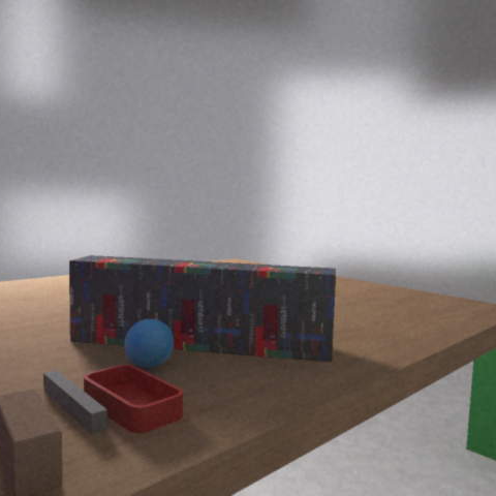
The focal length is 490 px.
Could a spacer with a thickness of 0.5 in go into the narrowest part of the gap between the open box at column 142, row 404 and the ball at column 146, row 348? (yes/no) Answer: Yes.
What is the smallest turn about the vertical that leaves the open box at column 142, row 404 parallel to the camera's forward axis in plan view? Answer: Around 44 deg.
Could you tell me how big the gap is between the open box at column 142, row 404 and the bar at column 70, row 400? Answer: Around 0.2 in.
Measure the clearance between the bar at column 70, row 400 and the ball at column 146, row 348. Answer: Around 2.2 in.
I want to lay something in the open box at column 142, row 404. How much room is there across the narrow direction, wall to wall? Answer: Around 1.3 in.
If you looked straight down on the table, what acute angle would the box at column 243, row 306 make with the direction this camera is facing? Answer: Around 80 deg.
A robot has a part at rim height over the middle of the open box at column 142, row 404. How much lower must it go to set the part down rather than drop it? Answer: Around 0.6 in.
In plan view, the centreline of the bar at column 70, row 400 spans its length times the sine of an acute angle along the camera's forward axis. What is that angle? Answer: Around 50 deg.
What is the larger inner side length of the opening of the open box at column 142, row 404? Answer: Around 2.7 in.
